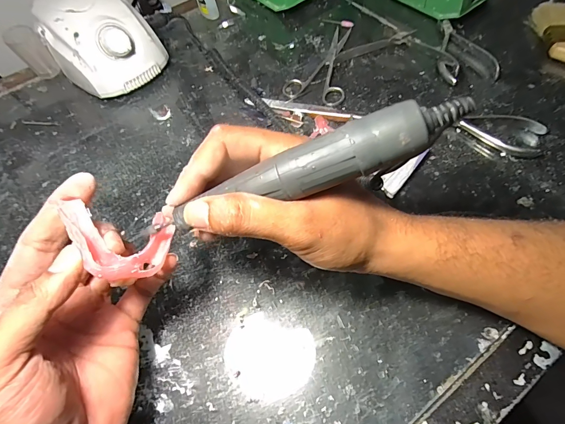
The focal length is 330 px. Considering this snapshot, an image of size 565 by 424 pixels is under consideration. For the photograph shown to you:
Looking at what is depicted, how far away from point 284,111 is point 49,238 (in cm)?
25.2

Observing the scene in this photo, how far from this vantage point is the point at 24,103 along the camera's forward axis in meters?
0.44

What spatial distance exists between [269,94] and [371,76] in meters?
0.13

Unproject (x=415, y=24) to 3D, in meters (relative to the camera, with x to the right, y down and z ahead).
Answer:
(0.192, -0.270, 0.459)

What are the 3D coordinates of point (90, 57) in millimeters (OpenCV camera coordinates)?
(-210, -171, 386)

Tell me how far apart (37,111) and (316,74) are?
340 mm

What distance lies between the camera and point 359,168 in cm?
15.8

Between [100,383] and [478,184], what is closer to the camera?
[100,383]

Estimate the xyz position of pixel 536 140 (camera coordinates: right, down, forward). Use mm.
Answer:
(258, -73, 314)

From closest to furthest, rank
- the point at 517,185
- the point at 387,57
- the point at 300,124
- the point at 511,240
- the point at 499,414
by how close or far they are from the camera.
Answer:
the point at 511,240
the point at 499,414
the point at 517,185
the point at 300,124
the point at 387,57

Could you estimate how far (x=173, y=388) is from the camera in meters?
0.25

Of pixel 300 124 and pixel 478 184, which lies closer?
pixel 478 184

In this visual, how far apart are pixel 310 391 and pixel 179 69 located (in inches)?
15.90

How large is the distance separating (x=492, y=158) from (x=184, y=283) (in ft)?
1.03

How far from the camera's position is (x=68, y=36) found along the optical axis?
1.241ft

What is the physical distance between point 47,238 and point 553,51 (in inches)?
20.70

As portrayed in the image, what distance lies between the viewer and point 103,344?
217mm

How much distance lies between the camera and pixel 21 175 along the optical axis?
0.38 meters

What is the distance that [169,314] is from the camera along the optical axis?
0.28m

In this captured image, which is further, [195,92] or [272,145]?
[195,92]

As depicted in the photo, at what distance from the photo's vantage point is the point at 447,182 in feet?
0.99

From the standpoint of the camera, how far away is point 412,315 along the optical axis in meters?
0.25

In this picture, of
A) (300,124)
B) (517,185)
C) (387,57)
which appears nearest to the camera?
(517,185)
